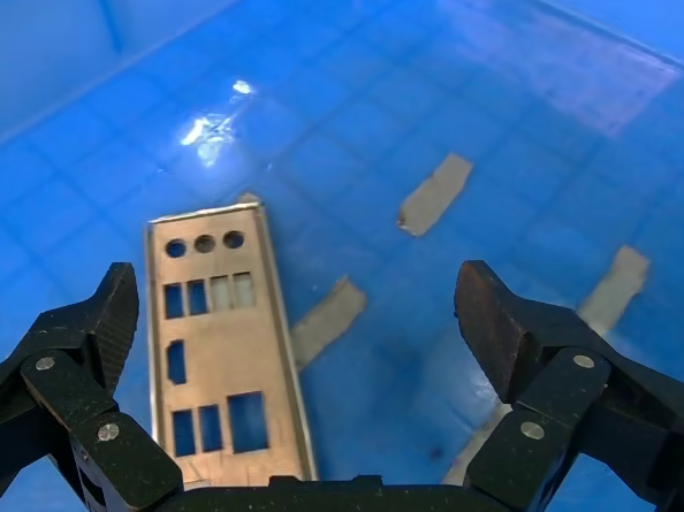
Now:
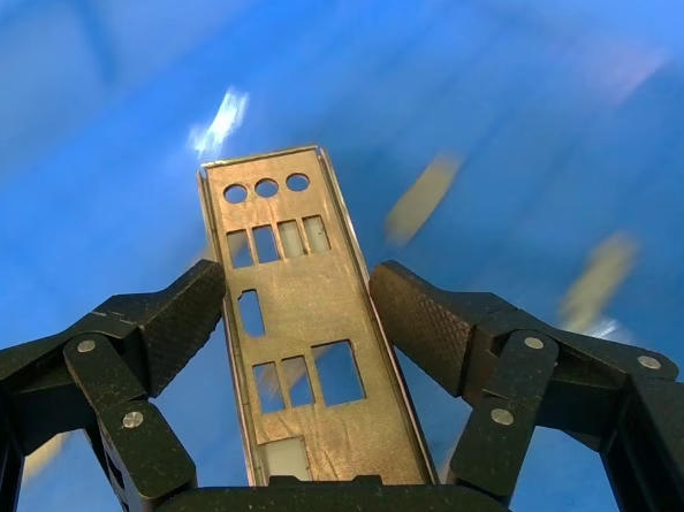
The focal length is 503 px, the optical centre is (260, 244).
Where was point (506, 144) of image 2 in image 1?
[539, 127]
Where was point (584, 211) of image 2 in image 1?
[621, 201]
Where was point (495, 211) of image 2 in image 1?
[526, 195]
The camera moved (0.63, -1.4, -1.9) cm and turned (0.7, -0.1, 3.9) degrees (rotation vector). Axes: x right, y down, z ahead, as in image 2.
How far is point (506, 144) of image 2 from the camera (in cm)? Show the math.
Match in image 1: (539, 127)
Lens distortion: small
Without the rotation = (539, 127) rotated by (-0.7, 0.1, -3.9) degrees = (531, 115)
Parallax in y = 115 - 144 = -29 px
Pixels from centre = 115 - 244 = -129 px
Depth = (focal length * move down - pixels from centre * move ahead) / parallax = (503 * (-1.4) - (-129) * (-1.9)) / (-29) = (-704.2 - 245.1) / (-29) = -949.3 / (-29) = 32.7 cm
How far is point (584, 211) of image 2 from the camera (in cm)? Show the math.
Match in image 1: (621, 201)
Lens distortion: small
Without the rotation = (621, 201) rotated by (-0.7, 0.1, -3.9) degrees = (618, 183)
Parallax in x = 618 - 584 = 34 px
Pixels from centre = 618 - 260 = 358 px
Depth = (focal length * move right - pixels from centre * move ahead) / parallax = (503 * 0.63 - 358 * (-1.9)) / 34 = (316.89 - (-680.2)) / 34 = 997.09 / 34 = 29.3 cm
